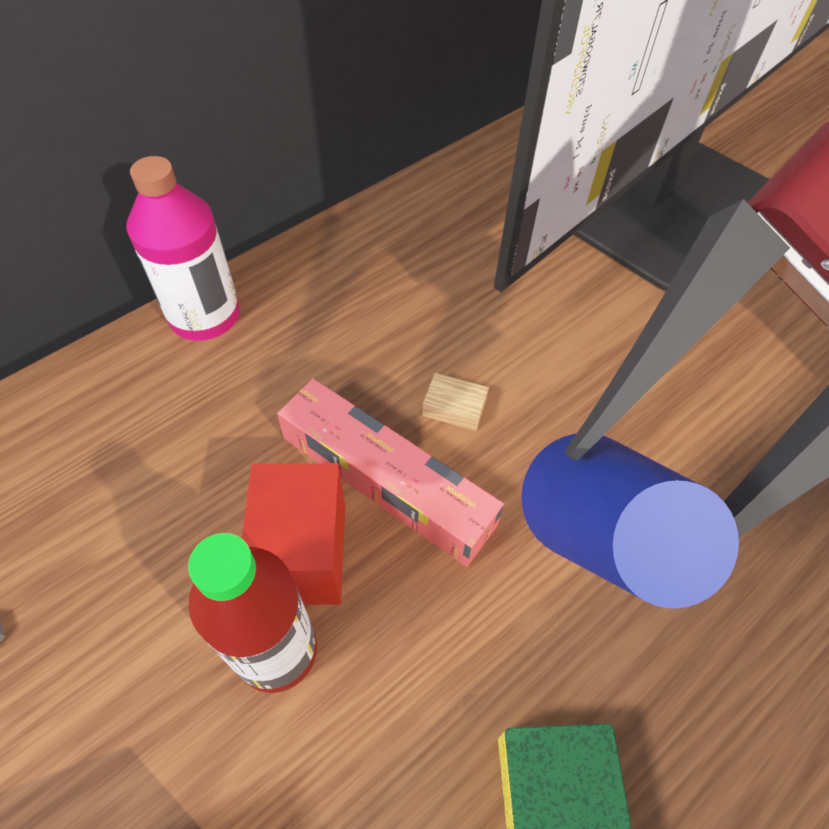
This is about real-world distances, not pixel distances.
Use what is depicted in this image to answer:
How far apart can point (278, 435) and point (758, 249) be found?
0.40 metres

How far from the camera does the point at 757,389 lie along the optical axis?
1.990 feet

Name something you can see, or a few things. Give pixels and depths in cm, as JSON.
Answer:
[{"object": "box", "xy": [391, 471], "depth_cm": 50.9}]

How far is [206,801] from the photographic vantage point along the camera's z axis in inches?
16.84

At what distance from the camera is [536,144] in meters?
0.42

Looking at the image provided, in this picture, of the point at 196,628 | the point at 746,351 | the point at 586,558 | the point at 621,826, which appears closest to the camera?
the point at 586,558

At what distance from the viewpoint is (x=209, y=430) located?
1.880ft

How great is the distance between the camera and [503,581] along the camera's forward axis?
50.8cm

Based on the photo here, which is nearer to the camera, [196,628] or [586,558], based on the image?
[586,558]

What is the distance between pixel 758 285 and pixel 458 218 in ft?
1.01

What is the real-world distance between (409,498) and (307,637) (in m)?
0.12

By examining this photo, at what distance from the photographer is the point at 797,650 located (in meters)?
0.48

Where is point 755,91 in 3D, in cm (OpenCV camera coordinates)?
(43.0, -40.7, 85.2)

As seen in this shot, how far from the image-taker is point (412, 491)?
0.50 meters

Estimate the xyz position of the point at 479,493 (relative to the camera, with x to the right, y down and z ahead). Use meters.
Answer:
(0.048, 0.059, 0.500)

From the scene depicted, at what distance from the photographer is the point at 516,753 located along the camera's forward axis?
0.41 meters

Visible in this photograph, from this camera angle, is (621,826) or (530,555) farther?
(530,555)

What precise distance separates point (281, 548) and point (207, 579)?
4.67 inches
